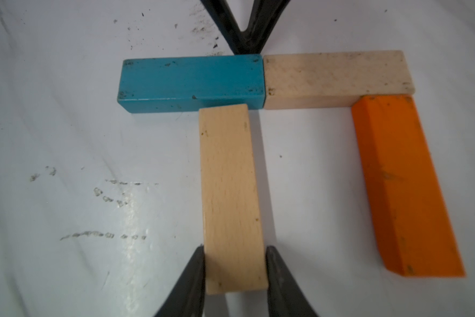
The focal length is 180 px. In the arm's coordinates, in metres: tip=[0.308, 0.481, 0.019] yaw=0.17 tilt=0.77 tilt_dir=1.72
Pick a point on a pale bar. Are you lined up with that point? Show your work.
Pale bar: at (231, 196)
Going straight down, the gripper lands at: (235, 258)
Error right in the image ≈ -0.002 m
Error up in the image ≈ 0.029 m
Image right, in the arm's axes = (cos(yaw), sin(yaw)) = (cos(0.17), sin(0.17)) = (0.986, 0.169)
Image up, in the arm's axes = (-sin(yaw), cos(yaw)) = (-0.169, 0.986)
Move = error right × image right + error up × image up = -0.002 × (0.986, 0.169) + 0.029 × (-0.169, 0.986) = (-0.007, 0.028) m
Target = tip + move = (0.308, 0.481) + (-0.007, 0.028) = (0.301, 0.509) m
Length of the move = √((-0.007)² + 0.028²) = 0.029 m
Lined up (within 0.02 m)? 0.029 ≥ 0.02, so no
